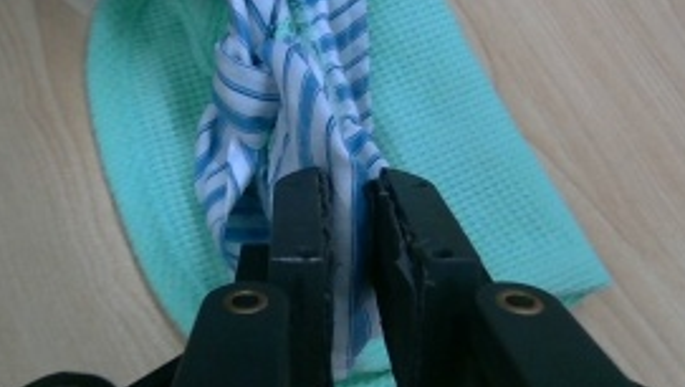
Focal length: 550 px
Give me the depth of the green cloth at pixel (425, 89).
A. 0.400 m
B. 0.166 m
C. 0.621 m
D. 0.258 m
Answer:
B.
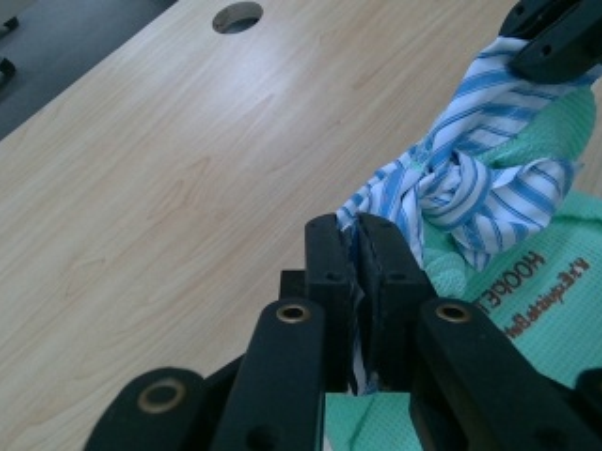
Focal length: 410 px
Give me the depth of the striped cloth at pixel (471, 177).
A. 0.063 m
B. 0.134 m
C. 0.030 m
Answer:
B.
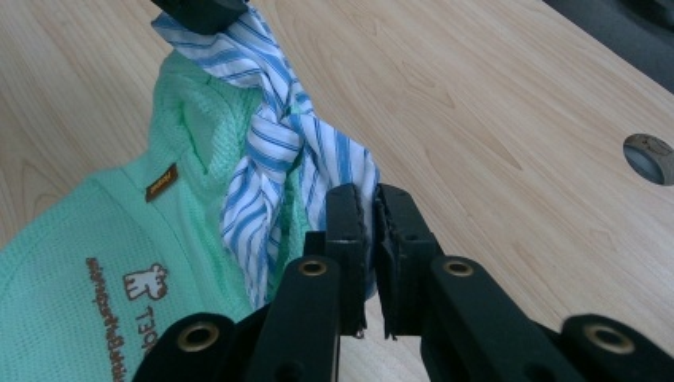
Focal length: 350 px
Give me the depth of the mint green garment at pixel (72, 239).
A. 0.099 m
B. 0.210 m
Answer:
B.
